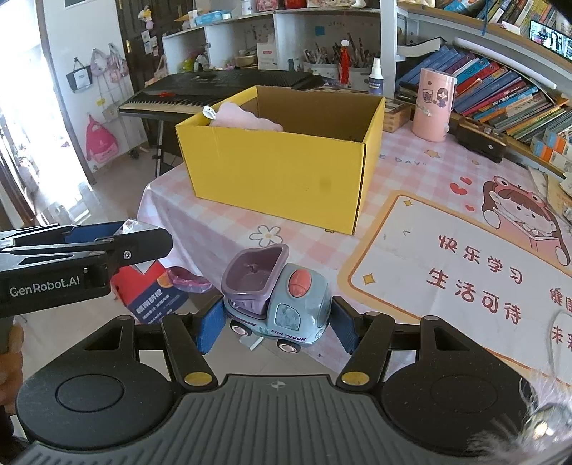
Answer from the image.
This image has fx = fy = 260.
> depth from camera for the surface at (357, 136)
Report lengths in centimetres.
Approx. 42.0 centimetres
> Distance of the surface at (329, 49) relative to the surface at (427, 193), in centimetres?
Approx. 80.6 centimetres
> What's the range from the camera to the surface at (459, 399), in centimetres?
Approx. 4.2 centimetres
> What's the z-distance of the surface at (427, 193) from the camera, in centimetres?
Approx. 36.2 centimetres
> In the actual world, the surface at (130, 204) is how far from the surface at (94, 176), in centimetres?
Approx. 87.1 centimetres
